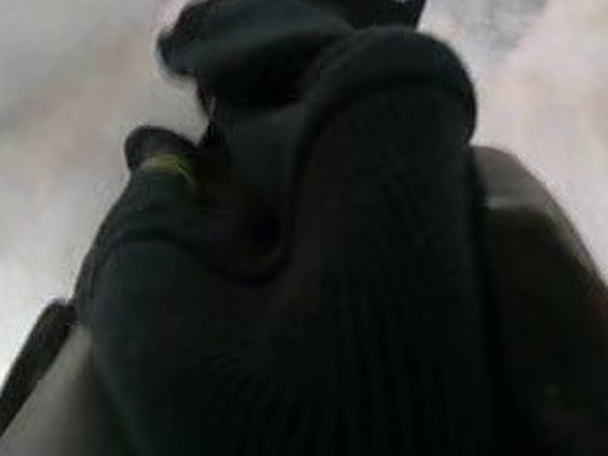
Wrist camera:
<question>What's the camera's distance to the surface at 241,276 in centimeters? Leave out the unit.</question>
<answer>6.9</answer>
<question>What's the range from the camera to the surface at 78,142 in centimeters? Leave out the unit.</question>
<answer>59.8</answer>
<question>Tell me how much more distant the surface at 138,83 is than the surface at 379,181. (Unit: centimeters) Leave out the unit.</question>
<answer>53.3</answer>
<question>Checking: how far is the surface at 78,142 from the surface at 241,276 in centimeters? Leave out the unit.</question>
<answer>56.5</answer>
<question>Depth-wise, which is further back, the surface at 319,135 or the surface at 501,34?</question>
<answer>surface at 501,34</answer>
